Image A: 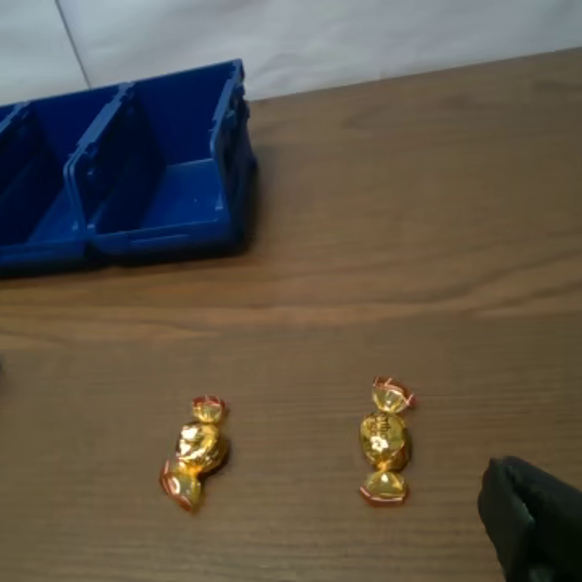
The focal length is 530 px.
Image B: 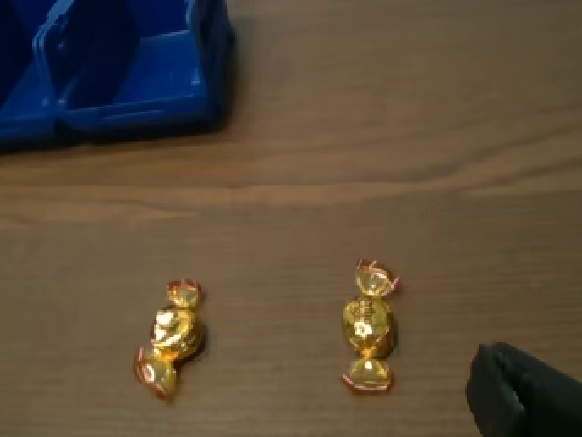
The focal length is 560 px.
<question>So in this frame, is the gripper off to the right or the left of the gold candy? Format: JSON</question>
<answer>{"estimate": "right"}</answer>
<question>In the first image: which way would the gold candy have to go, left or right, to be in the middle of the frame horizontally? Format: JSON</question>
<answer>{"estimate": "right"}</answer>
